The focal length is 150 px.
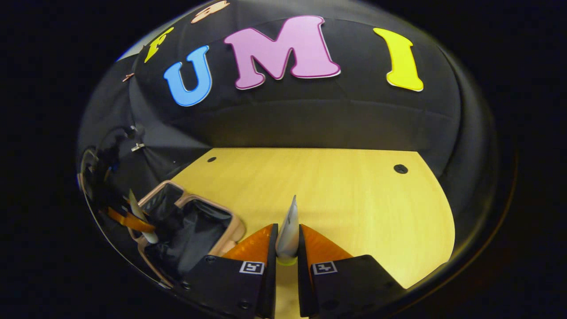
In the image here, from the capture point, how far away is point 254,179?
19.18 inches

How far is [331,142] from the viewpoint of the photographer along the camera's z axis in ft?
1.783

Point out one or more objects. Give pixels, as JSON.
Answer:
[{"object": "tube", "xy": [289, 230]}]

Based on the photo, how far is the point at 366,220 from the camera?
0.264 meters

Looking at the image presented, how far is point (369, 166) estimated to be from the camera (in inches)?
16.73

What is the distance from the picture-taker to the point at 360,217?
0.905 ft

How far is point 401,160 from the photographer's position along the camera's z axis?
408mm

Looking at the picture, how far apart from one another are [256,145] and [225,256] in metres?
0.643

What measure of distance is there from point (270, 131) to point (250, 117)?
0.111m

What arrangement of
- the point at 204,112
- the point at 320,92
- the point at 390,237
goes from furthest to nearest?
the point at 204,112, the point at 320,92, the point at 390,237

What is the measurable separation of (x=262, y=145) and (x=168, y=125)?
2.238 feet

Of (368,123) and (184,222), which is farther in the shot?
(368,123)

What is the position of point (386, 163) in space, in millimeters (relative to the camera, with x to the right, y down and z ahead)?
(363, 2, 414)

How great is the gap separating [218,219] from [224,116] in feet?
1.639

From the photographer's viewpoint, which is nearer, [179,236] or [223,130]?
[179,236]

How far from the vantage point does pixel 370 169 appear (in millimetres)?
412

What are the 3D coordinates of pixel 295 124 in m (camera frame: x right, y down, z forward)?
(0.042, -0.170, 0.525)

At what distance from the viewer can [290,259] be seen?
0.085 metres
